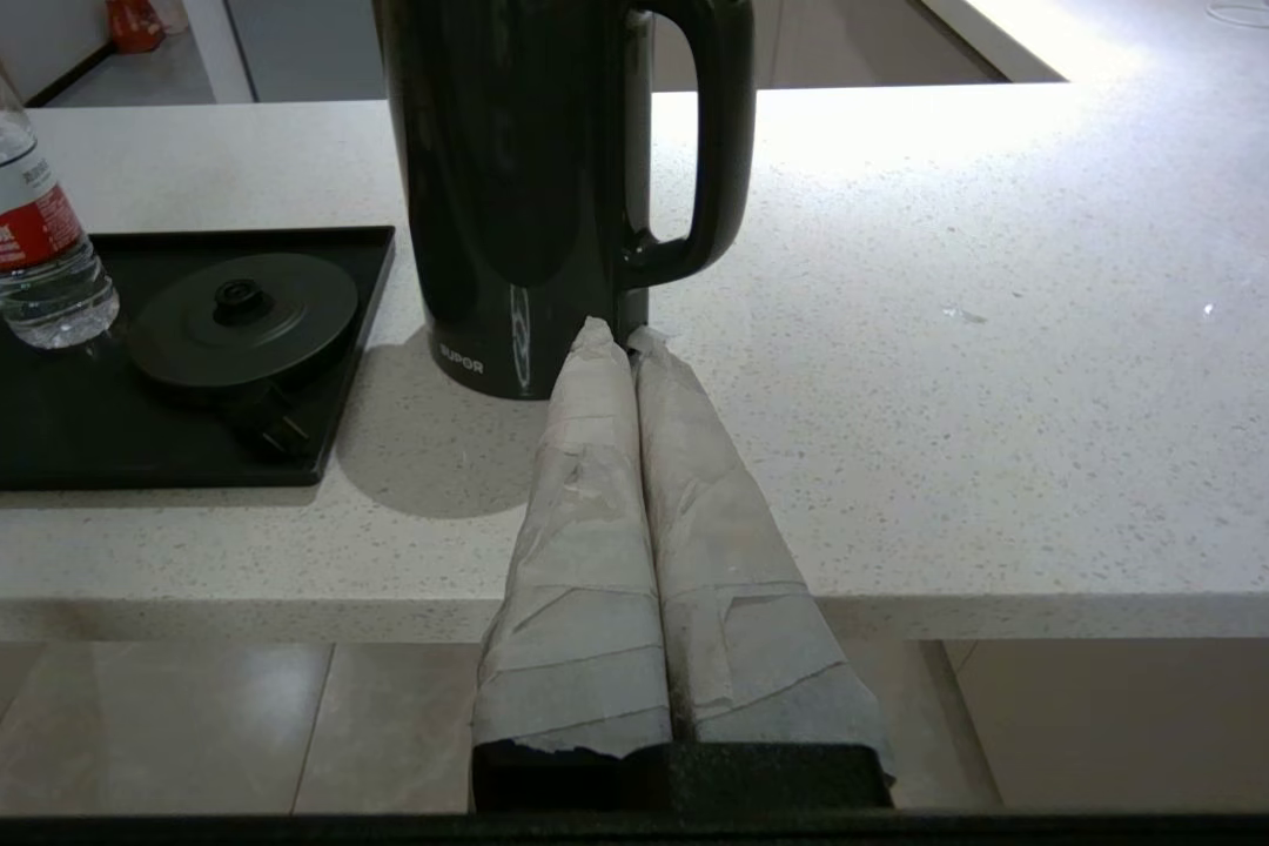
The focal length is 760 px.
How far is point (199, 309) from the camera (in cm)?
47.3
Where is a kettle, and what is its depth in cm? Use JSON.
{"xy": [519, 74], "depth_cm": 31.1}
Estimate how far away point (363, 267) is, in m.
0.529
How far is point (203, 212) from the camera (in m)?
0.607
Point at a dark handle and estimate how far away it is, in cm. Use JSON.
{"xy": [723, 131], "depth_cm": 30.4}
